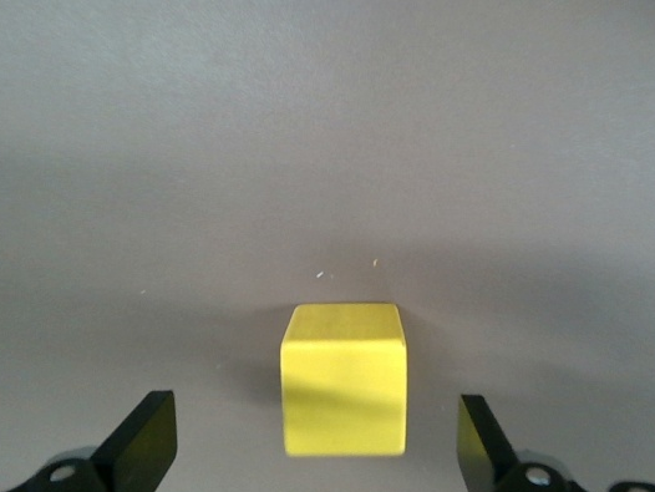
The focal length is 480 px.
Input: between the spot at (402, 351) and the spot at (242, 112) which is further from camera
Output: the spot at (242, 112)
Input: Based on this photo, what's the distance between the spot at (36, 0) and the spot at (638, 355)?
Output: around 32.3 centimetres
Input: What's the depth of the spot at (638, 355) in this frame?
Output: around 22.4 centimetres
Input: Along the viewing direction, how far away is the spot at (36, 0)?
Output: around 21.7 centimetres
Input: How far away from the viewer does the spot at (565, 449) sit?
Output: around 23.6 centimetres
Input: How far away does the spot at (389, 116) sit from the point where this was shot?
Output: around 21.4 centimetres
